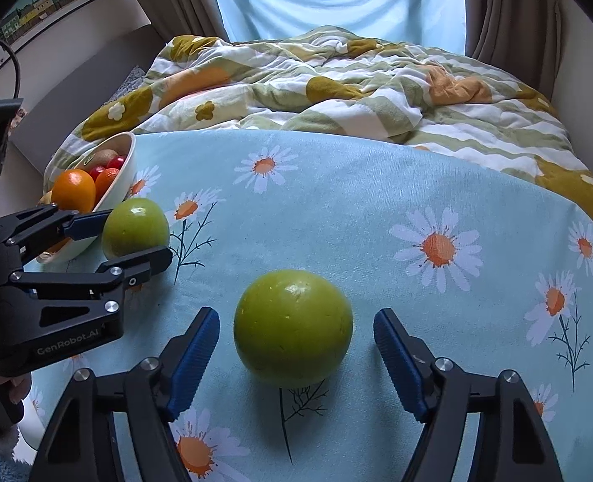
Comparing the spot at pixel 342,349 and the spot at pixel 278,157, the smaller distance from the camera belongs to the spot at pixel 342,349.
Between the spot at pixel 370,450 and the spot at pixel 428,236, the one closer to the camera is the spot at pixel 370,450.
Relative to the camera, the spot at pixel 469,327 sits at a depth of 11.1 cm.
